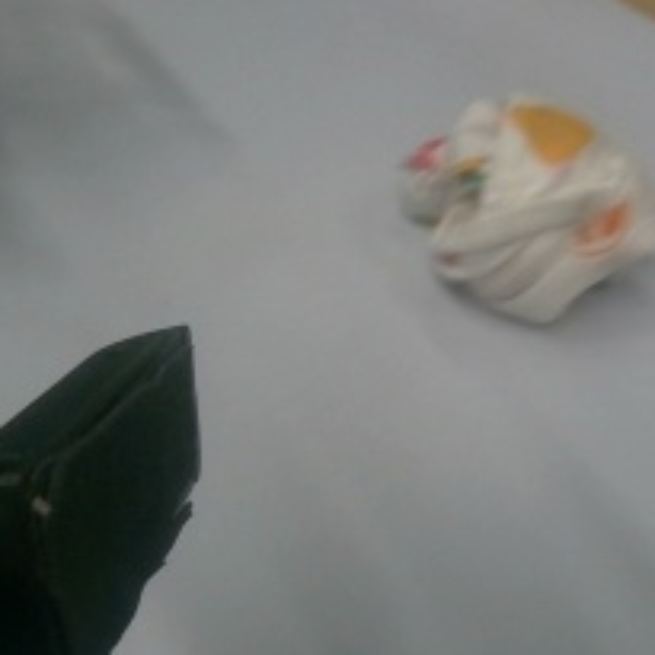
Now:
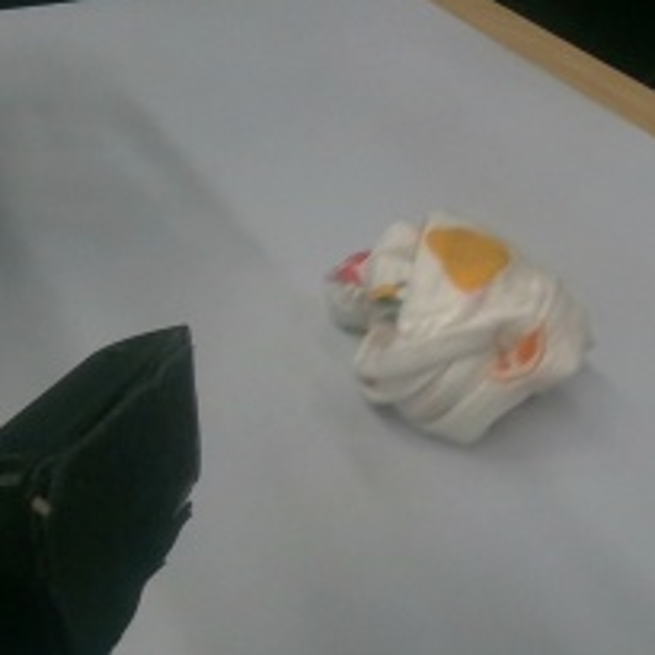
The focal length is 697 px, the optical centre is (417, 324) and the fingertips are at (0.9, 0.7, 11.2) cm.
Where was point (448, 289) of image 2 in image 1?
[533, 161]
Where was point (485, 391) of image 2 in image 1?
[567, 266]
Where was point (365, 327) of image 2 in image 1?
[439, 213]
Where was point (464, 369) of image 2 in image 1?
[548, 242]
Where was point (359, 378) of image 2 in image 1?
[436, 256]
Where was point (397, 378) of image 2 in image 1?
[481, 251]
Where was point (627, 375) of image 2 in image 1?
out of view
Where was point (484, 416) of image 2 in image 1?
[563, 293]
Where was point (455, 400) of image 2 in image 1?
[535, 276]
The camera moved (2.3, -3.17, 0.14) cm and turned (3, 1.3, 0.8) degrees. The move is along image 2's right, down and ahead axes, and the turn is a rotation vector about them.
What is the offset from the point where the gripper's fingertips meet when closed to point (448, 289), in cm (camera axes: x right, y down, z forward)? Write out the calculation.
In image 1: (533, 161)
Lens distortion: small
Corrected for the turn = (533, 161) rotated by (-3, -1.3, -0.8) degrees = (514, 198)
Disparity in y = 198 − 289 = -91 px
Pixels from centre = 198 − 324 = -126 px
Depth = (focal length × move down − pixels from centre × move ahead) ÷ disparity = (697 × (-3.17) − (-126) × 0.14) ÷ (-91) = (-2209.49 − (-17.64)) ÷ (-91) = -2191.85 ÷ (-91) = 24.1 cm
Right of the camera = (x − centre x) × depth ÷ focal length = (448 − 417) × 24.1 ÷ 697 = 1.1 cm
Down from the camera = (y − centre y) × depth ÷ focal length = (289 − 324) × 24.1 ÷ 697 = -1.2 cm
Offset = (right, down, depth) − fingertips = (1.1, -1.2, 24.1) − (0.9, 0.7, 11.2) = (0.2, -1.9, 12.9) cm
Between the fingers? no
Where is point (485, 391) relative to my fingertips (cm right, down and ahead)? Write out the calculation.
In image 1: (567, 266)
Lens distortion: small
Corrected for the turn = (567, 266) rotated by (-3, -1.3, -0.8) degrees = (550, 301)
Disparity in y = 301 − 391 = -90 px
Pixels from centre = 301 − 324 = -23 px
Depth = (focal length × move down − pixels from centre × move ahead) ÷ disparity = (697 × (-3.17) − (-23) × 0.14) ÷ (-90) = (-2209.49 − (-3.22)) ÷ (-90) = -2206.27 ÷ (-90) = 24.5 cm
Right of the camera = (x − centre x) × depth ÷ focal length = (485 − 417) × 24.5 ÷ 697 = 2.4 cm
Down from the camera = (y − centre y) × depth ÷ focal length = (391 − 324) × 24.5 ÷ 697 = 2.4 cm
Offset = (right, down, depth) − fingertips = (2.4, 2.4, 24.5) − (0.9, 0.7, 11.2) = (1.5, 1.7, 13.3) cm
Between the fingers? no
